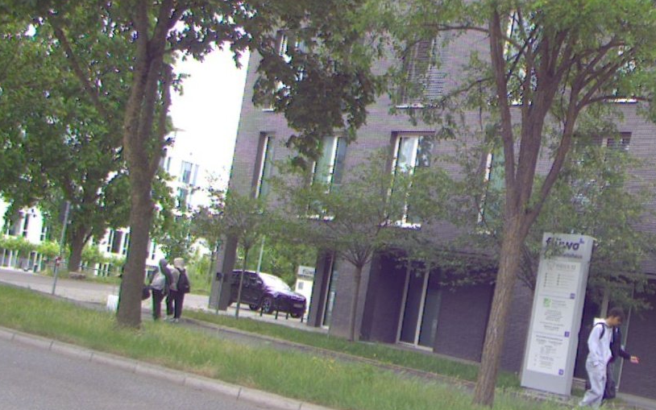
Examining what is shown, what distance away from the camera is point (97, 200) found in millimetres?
42327

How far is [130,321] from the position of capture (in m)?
15.2

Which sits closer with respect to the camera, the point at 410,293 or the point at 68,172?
the point at 410,293

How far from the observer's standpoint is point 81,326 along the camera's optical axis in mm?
13984

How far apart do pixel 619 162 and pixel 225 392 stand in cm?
939

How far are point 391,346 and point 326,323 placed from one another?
7.56m

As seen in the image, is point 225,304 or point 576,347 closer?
point 576,347

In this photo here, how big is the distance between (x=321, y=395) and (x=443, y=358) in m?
9.96

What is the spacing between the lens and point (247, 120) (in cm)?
2961

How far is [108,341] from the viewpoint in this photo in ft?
41.5

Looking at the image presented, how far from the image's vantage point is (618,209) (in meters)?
16.1

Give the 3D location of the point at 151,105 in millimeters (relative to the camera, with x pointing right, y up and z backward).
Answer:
(-3034, 1648, -15417)

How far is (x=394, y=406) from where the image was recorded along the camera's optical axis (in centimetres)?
881

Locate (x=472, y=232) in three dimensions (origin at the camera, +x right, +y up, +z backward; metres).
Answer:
(3.26, -0.56, -17.76)

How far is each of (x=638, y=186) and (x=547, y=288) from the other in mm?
5005

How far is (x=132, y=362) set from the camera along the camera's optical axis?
37.0ft

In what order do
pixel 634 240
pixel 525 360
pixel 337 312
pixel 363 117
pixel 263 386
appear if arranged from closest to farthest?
1. pixel 263 386
2. pixel 363 117
3. pixel 634 240
4. pixel 525 360
5. pixel 337 312

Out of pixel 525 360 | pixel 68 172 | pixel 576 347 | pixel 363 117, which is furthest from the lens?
pixel 68 172

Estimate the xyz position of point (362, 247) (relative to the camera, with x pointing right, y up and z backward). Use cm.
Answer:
(82, -96, -1879)

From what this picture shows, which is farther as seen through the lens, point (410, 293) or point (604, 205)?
point (410, 293)

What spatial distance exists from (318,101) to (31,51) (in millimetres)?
9681

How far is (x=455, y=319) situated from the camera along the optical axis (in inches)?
908

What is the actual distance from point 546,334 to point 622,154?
20.1 ft
